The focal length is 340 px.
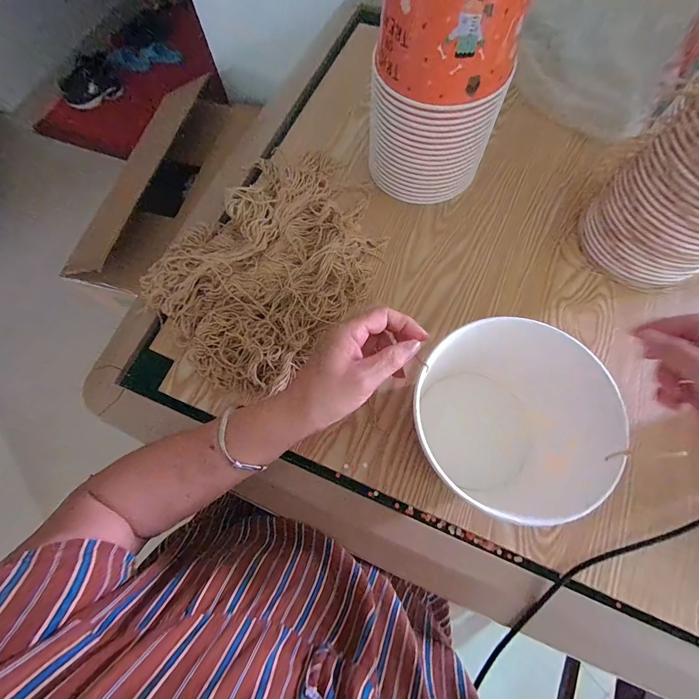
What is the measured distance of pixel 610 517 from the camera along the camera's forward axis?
364 mm

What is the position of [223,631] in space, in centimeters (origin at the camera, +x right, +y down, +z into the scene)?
(-8.8, 19.7, 23.9)

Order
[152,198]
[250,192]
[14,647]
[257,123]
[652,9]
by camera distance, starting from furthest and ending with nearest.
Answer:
[257,123]
[152,198]
[652,9]
[250,192]
[14,647]

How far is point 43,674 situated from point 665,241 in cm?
63.3

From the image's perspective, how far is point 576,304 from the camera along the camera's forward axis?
1.467 feet

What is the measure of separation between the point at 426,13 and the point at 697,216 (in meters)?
0.337

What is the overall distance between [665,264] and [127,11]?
3.483ft

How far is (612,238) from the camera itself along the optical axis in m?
0.436

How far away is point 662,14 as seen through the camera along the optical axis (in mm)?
517

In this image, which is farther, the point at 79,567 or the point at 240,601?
the point at 240,601

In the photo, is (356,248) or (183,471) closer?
(183,471)

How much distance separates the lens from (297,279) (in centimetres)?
41.5

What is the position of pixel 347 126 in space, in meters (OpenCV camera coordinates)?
(-0.003, -0.365, 0.560)

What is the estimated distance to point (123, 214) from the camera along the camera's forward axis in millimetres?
798

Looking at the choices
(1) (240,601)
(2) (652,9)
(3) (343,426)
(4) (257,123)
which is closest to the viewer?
(1) (240,601)

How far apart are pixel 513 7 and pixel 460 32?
0.168 ft

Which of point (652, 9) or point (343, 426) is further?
point (652, 9)

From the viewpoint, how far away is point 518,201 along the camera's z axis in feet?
1.655

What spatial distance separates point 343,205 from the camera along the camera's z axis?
0.493 m

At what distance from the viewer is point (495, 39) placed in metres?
0.328

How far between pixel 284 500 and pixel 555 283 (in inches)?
18.81

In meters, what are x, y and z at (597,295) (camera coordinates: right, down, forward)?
(0.325, -0.070, 0.449)

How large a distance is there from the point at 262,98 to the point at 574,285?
115.7cm
